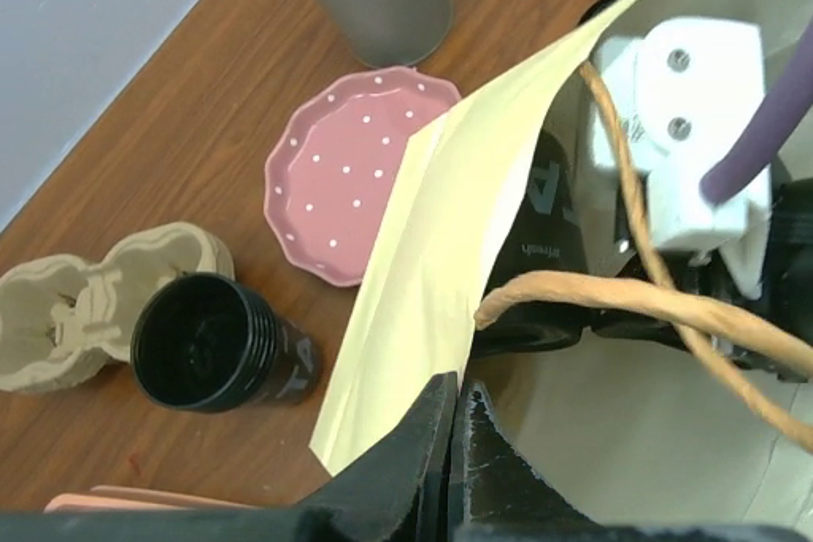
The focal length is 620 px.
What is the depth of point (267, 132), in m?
0.576
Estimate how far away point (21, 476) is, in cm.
53.0
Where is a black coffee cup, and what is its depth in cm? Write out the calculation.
Location: (213, 352)
Edges: (132, 343), (312, 343)
Apparent span = 312 − 132 = 180 px
Physical span ≈ 11.9 cm
Depth = focal length × physical span ÷ apparent span = 620 × 11.9 ÷ 180 = 41.0 cm
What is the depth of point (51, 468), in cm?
52.5
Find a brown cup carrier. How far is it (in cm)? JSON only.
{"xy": [61, 313], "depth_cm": 53.4}
